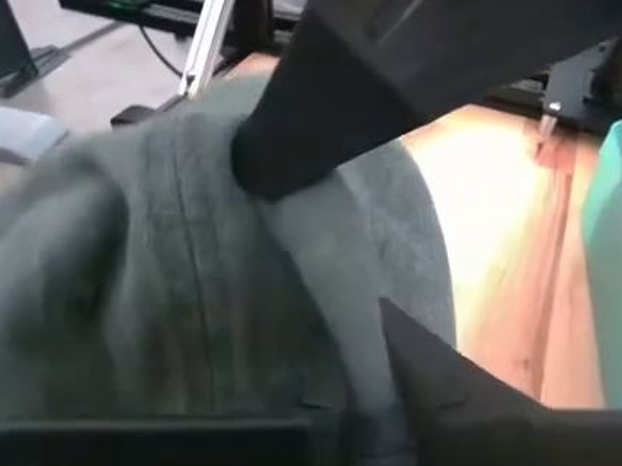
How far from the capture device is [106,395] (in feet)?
0.35

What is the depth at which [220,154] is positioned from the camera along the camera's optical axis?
98 millimetres

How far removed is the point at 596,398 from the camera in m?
0.24

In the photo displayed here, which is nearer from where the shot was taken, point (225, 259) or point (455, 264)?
point (225, 259)

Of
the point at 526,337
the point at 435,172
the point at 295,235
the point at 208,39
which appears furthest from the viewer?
the point at 208,39

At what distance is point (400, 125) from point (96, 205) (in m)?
0.07

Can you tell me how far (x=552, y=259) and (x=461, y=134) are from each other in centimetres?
15.0

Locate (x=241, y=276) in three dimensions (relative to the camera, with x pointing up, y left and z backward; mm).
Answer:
(-9, 14, -99)

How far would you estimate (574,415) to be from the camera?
0.04 metres

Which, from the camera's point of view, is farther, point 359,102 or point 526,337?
point 526,337

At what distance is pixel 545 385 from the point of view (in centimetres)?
25.1

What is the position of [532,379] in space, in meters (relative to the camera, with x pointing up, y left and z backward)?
(-0.080, -0.122, -0.253)

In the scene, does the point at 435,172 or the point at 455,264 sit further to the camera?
the point at 435,172

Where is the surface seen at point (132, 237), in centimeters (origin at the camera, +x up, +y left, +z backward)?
(-0.1, 3.7, -9.8)

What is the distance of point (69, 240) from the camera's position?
98 mm

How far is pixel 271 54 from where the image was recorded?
520mm

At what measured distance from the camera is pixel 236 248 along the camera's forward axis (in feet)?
0.32

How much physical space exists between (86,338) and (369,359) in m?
0.07

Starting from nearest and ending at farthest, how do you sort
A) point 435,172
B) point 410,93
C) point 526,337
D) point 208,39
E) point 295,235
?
1. point 410,93
2. point 295,235
3. point 526,337
4. point 435,172
5. point 208,39

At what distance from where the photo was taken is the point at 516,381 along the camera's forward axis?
0.25 meters

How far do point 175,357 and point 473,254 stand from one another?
0.842ft

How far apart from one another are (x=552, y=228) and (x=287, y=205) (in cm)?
29.7

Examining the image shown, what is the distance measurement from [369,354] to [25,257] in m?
0.07
